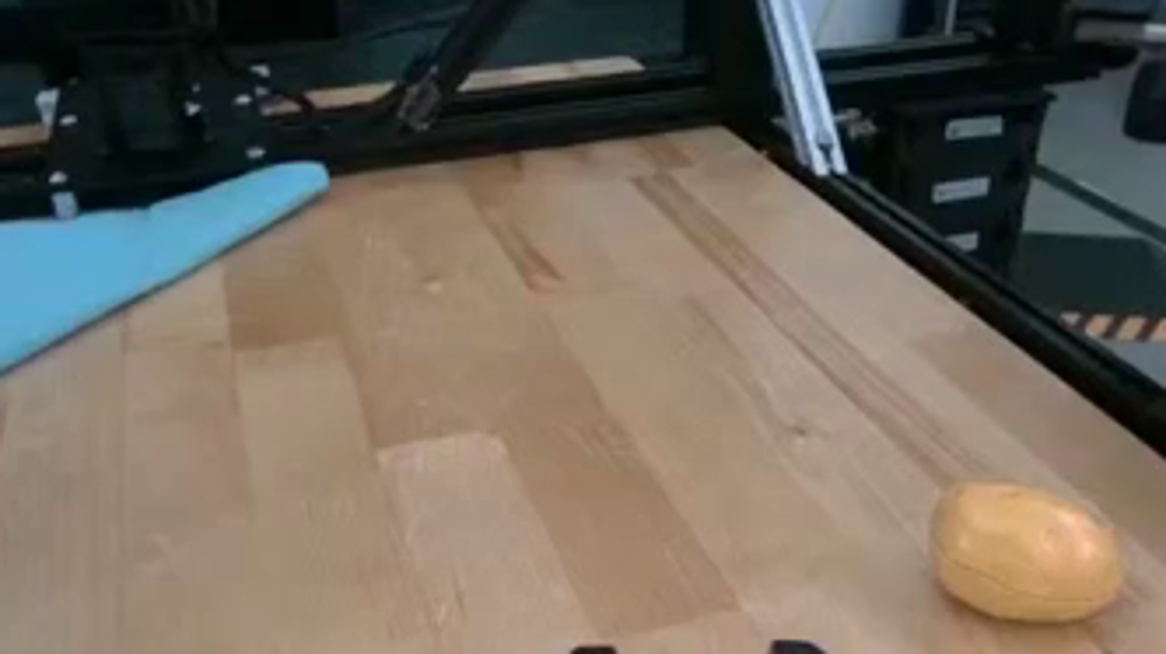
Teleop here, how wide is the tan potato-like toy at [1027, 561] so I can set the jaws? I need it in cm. Approx. 5.5cm.
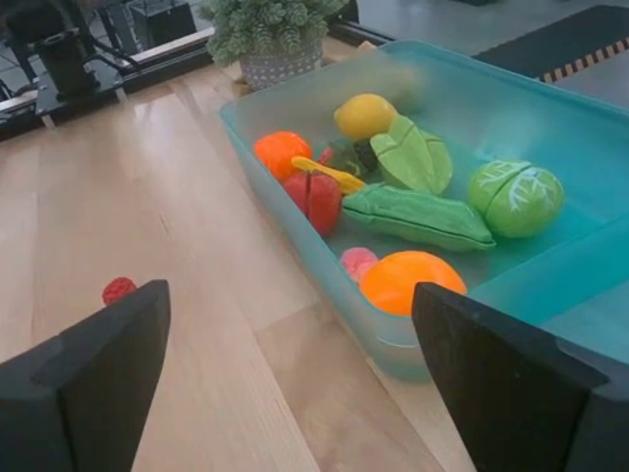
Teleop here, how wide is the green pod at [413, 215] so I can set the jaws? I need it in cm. Approx. 3.2cm.
